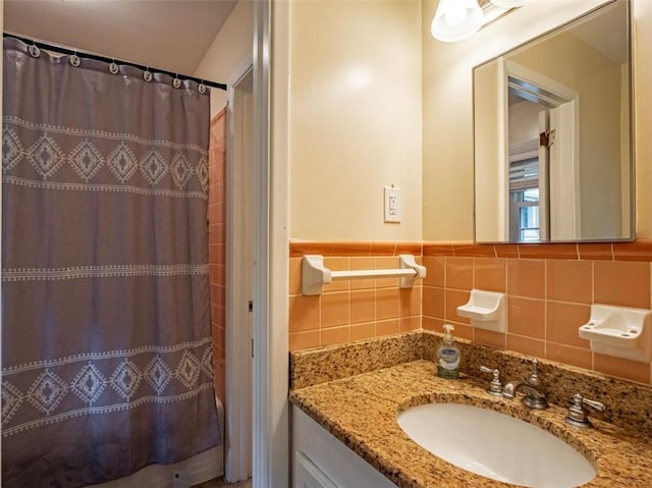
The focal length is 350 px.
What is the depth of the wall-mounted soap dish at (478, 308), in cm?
98.0
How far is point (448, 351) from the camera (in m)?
1.002
